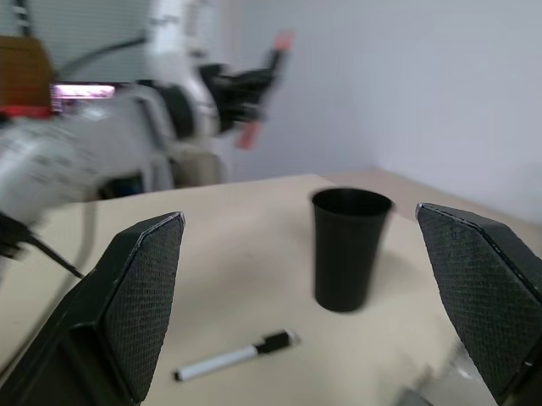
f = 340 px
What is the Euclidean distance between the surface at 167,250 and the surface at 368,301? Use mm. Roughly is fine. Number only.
317
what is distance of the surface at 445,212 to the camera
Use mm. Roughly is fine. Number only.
90
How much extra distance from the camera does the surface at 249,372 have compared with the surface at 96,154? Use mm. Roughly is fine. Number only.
43
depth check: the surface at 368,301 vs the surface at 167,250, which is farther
surface at 368,301
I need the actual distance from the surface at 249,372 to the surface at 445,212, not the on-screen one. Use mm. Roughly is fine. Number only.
232
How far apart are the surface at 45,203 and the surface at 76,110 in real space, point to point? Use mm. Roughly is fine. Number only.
66
